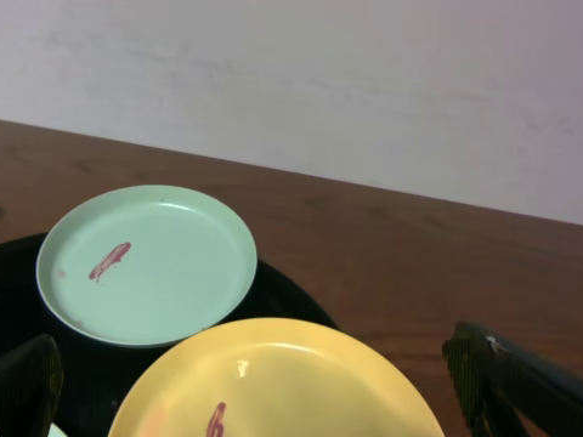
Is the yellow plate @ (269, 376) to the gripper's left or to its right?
Right.
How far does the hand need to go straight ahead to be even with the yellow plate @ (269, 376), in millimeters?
128mm.
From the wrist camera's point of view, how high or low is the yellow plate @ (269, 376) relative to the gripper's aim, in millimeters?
Down: 141mm.
